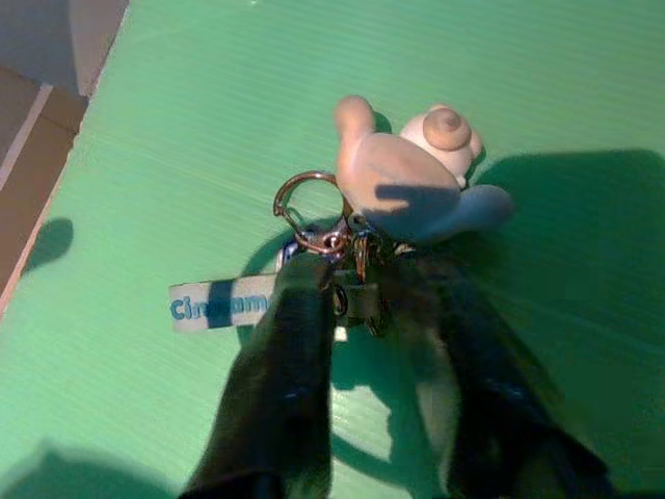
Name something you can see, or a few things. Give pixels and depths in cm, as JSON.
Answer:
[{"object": "keys", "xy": [358, 261], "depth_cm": 11.9}, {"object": "pale figurine", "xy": [410, 172], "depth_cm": 10.6}, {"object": "strap", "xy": [213, 304], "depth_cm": 12.5}]

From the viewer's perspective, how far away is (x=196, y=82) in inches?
5.76

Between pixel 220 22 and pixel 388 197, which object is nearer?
pixel 388 197

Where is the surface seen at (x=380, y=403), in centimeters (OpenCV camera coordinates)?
(1.3, 4.3, 11.3)

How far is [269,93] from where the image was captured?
140mm

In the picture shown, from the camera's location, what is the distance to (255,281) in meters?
0.125

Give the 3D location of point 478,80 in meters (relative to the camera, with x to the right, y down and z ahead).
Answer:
(0.044, -0.049, 0.127)

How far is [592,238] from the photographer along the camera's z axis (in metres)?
0.112

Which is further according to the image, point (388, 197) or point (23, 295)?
point (23, 295)

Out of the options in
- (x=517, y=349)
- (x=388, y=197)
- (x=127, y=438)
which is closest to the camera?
(x=517, y=349)

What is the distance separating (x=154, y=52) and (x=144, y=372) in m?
0.112

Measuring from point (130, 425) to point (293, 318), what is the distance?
3.60 inches

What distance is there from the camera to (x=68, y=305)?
14.1cm

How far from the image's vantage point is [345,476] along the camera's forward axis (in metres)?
0.113

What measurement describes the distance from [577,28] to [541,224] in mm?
61

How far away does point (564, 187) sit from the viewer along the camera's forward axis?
11.6 cm

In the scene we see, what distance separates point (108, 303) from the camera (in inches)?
5.43

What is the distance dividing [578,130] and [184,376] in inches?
5.38
